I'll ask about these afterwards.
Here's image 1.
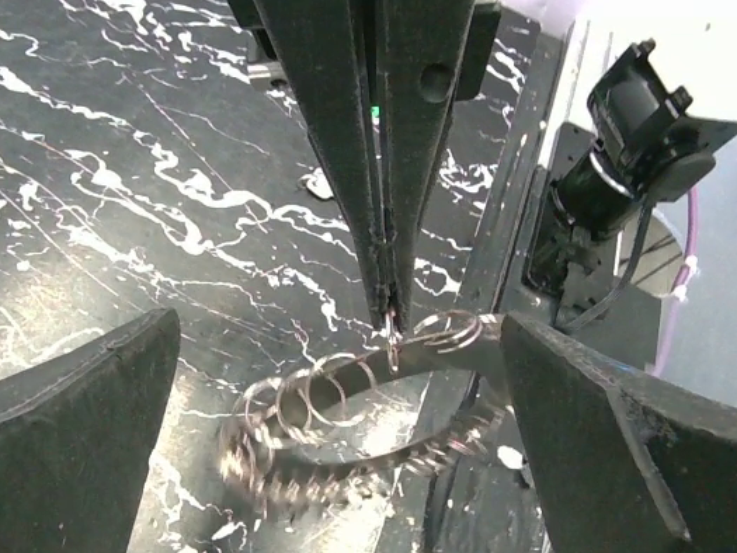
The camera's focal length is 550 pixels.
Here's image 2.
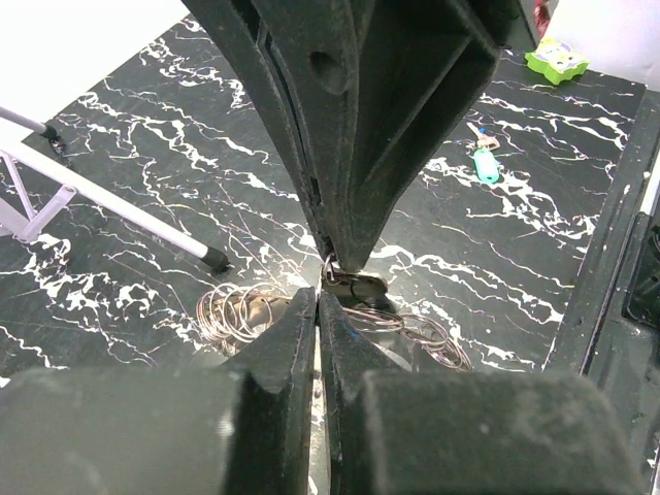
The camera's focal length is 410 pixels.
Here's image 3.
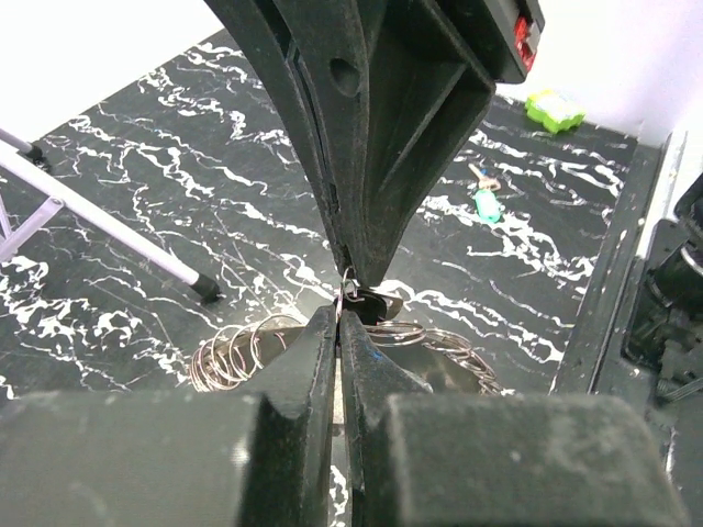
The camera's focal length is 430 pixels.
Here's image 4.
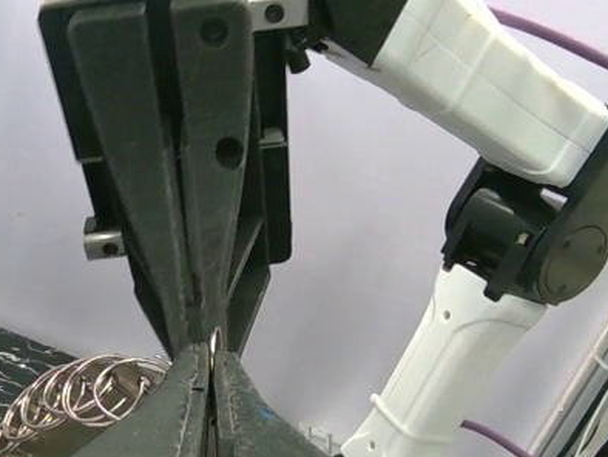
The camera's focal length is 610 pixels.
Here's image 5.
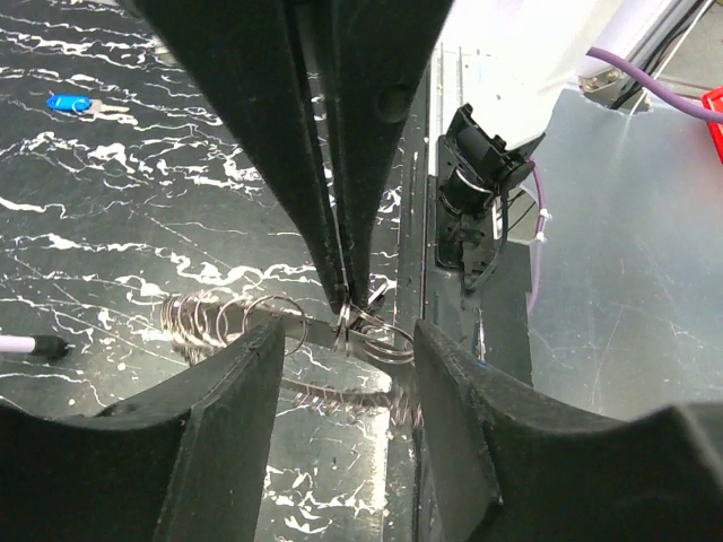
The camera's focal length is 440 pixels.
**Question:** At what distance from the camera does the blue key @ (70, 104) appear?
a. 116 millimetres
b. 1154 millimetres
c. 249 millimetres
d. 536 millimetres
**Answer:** d

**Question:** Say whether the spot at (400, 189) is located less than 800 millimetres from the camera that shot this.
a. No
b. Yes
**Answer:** b

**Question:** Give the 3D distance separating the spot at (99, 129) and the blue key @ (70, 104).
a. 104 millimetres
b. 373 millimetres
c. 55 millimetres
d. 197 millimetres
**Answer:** c

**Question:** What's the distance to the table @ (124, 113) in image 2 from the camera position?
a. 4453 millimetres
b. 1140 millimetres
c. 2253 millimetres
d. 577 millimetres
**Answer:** d

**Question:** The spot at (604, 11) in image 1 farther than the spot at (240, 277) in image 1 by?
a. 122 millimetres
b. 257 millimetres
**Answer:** b

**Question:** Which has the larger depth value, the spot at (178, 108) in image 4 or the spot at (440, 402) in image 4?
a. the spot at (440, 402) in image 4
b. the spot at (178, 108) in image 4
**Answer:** a

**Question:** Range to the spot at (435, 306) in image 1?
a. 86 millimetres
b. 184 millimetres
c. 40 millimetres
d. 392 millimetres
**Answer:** d

